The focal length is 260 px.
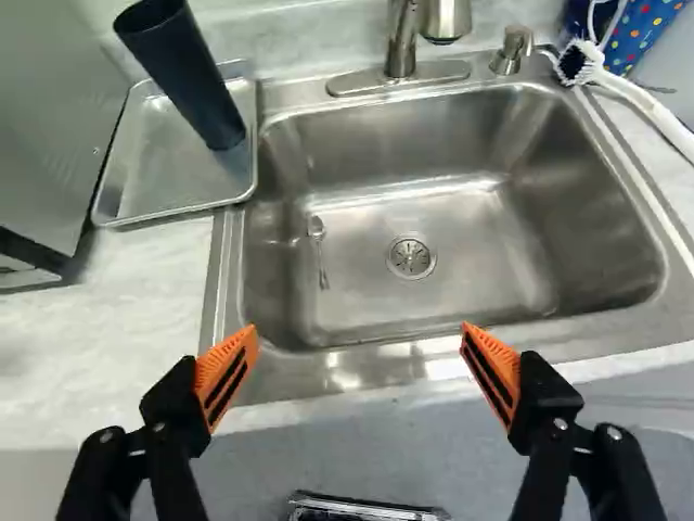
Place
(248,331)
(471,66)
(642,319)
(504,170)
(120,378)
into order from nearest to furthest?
1. (248,331)
2. (642,319)
3. (120,378)
4. (471,66)
5. (504,170)

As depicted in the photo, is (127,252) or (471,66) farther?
(471,66)

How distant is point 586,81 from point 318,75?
18.34 inches

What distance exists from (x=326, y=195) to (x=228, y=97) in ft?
0.834

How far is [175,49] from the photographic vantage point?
0.934 ft

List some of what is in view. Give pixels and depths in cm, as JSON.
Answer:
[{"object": "drain", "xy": [410, 257], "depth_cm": 52.4}, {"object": "spoon", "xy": [320, 251], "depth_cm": 54.2}, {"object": "sink", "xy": [522, 239], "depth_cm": 51.2}, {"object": "shallow metal tray", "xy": [146, 163], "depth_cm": 41.7}]

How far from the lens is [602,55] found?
0.396m

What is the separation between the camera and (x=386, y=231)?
1.795 ft

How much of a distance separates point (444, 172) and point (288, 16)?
0.399 m

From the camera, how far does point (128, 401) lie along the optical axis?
1.010ft

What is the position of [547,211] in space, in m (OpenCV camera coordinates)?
(0.351, -0.113, 0.473)

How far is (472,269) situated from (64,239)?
2.042ft

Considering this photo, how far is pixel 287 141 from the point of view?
47.4 cm

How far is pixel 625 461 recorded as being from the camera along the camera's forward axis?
87 millimetres

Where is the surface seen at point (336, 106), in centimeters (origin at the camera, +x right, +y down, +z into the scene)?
(-3.5, -29.1, 45.2)

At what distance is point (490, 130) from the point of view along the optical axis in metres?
0.507

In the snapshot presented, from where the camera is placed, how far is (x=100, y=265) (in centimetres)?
37.3

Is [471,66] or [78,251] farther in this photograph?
[471,66]
